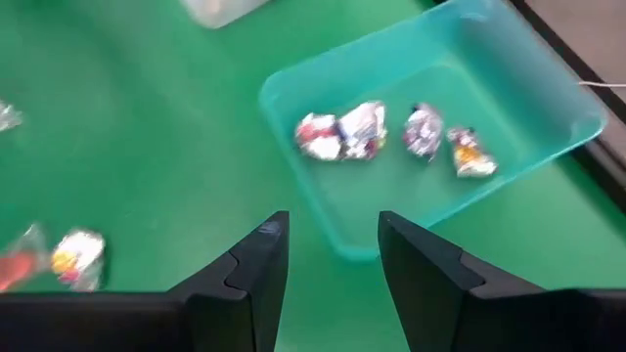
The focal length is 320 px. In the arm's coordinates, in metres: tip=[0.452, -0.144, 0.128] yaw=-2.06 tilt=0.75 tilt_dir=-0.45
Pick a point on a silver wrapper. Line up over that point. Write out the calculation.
Silver wrapper: at (424, 123)
Where the gripper would land: (332, 268)
Offset right in the picture ≈ 0.072 m
Offset up in the picture ≈ 0.105 m
Picture right, in the arm's axes = (cos(yaw), sin(yaw)) = (cos(-2.06), sin(-2.06)) = (-0.470, -0.883)
Picture up, in the arm's axes = (-sin(yaw), cos(yaw)) = (0.883, -0.470)
Move = offset right × picture right + offset up × picture up = 0.072 × (-0.470, -0.883) + 0.105 × (0.883, -0.470) = (0.059, -0.113) m
Goal = tip + move = (0.452, -0.144) + (0.059, -0.113) = (0.511, -0.257) m
Distance to move = √(0.059² + (-0.113)²) = 0.127 m
Lined up before the move (within 0.02 m)? 0.127 ≥ 0.02, so no
